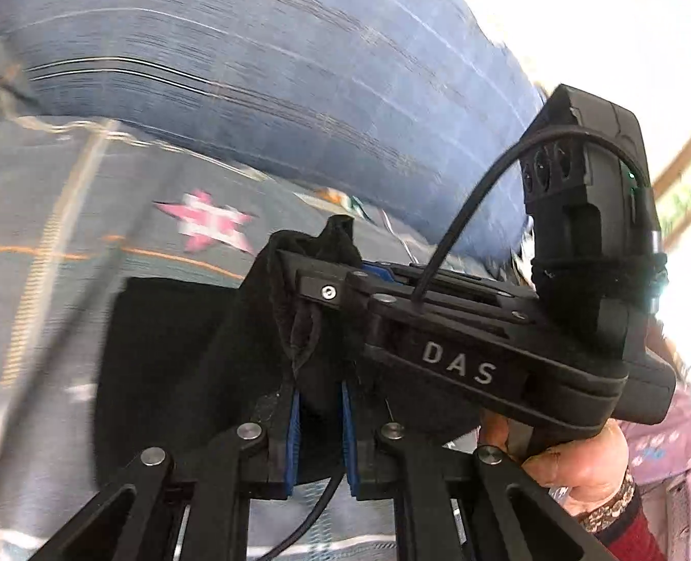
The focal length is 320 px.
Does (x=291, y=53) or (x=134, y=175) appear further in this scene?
(x=291, y=53)

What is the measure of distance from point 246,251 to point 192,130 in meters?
0.205

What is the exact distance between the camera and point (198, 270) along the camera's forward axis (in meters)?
0.219

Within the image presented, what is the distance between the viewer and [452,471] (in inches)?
2.49

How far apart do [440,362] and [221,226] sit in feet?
0.799

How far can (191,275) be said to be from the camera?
0.212 metres

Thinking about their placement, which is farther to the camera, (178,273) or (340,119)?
(340,119)

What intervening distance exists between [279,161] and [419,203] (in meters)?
0.255

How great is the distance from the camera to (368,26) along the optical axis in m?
0.324

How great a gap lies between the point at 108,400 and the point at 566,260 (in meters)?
0.219

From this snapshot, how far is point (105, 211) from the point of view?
19.6cm

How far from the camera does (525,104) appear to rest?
502 millimetres

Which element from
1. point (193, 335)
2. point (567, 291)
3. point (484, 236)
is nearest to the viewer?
point (567, 291)

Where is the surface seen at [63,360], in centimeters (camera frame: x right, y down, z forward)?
(-15.4, 4.3, 11.7)

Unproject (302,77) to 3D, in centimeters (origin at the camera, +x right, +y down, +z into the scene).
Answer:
(-4.9, -25.8, 33.7)

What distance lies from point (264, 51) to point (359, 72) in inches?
5.17

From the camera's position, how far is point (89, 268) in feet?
0.529

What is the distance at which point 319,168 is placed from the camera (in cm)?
43.3

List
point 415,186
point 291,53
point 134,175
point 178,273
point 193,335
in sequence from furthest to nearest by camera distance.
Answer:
point 415,186
point 291,53
point 134,175
point 178,273
point 193,335

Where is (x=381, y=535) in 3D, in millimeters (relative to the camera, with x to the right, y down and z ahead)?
(31, 189, 178)

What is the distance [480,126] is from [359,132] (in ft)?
0.804

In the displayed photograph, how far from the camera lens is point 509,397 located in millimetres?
66

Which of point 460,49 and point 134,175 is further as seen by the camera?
point 460,49
